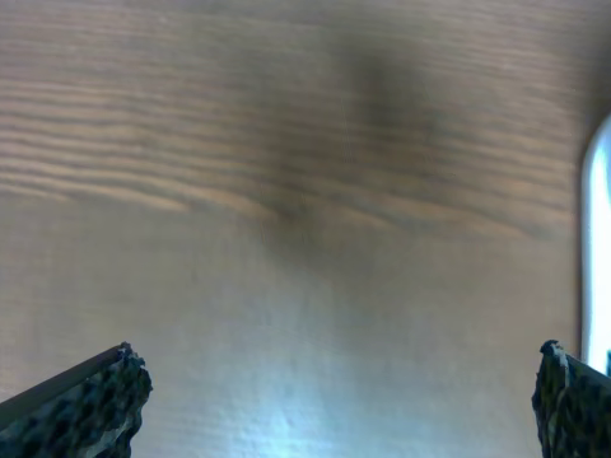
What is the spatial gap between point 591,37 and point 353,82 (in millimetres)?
178

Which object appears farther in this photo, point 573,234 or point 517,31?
point 517,31

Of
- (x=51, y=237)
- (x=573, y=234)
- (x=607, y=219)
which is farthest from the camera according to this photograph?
(x=51, y=237)

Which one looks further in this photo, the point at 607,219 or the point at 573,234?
the point at 573,234

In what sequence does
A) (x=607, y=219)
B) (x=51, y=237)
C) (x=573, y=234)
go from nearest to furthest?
1. (x=607, y=219)
2. (x=573, y=234)
3. (x=51, y=237)

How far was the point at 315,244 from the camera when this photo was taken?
0.269m

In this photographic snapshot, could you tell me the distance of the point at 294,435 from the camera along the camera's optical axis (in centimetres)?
25.1

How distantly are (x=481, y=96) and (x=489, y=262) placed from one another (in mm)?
116

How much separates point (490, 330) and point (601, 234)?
0.293 feet

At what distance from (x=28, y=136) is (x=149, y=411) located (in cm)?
19.7

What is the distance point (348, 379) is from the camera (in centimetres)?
25.4

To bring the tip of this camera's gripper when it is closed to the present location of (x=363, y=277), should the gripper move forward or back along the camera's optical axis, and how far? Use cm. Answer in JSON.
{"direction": "forward", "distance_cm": 16.8}

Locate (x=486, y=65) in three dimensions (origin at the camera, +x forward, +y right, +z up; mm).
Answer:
(281, 128, 116)

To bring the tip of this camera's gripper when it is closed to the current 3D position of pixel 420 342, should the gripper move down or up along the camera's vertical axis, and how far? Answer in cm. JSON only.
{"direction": "down", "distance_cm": 3.8}

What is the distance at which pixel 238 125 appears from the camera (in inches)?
11.20

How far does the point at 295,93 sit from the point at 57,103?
0.529 ft

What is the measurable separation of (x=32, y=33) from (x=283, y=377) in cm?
29.1

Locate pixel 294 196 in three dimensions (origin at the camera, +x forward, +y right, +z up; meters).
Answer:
(0.275, -0.007, 0.021)

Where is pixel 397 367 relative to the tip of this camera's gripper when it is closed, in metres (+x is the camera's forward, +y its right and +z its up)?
(0.158, 0.050, -0.052)

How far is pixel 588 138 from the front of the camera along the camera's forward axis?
26.9cm

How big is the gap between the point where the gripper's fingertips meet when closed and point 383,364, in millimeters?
172

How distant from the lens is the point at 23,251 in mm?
280

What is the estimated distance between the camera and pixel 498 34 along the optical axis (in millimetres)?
284

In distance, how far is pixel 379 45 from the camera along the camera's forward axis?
11.34 inches

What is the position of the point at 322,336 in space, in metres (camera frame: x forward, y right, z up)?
(0.259, 0.011, -0.067)

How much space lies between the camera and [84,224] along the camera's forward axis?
0.280m

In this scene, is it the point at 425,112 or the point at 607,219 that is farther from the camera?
the point at 425,112
